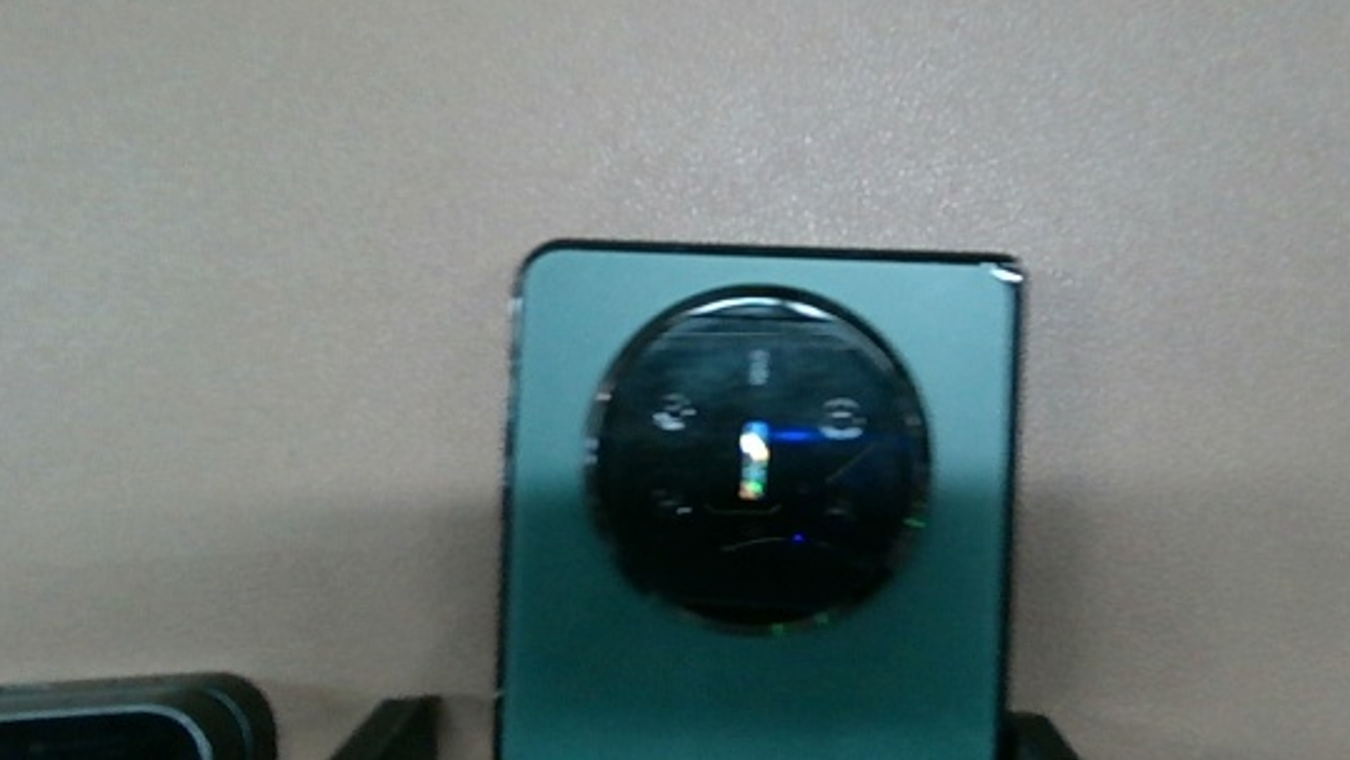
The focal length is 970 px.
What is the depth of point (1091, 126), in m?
0.143
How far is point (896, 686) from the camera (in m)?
0.126
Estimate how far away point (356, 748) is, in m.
0.132
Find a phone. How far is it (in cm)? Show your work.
Position in the image: (758, 436)
Edge pixels: (504, 591), (1006, 611)
Span in pixels = √((1006 − 504)² + (611 − 591)²) = 502 px
Real span ≈ 6.6 cm
Distance from the camera = focal length × real span ÷ span in pixels = 970 × 6.6 ÷ 502 = 12.8 cm
